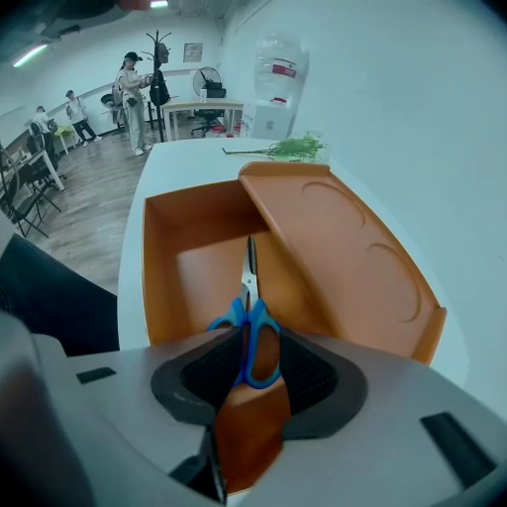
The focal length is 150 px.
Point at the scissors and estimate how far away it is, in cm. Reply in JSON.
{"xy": [243, 312], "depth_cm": 12.9}
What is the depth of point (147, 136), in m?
2.165
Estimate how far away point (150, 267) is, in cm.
10.3
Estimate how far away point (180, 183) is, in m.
0.237
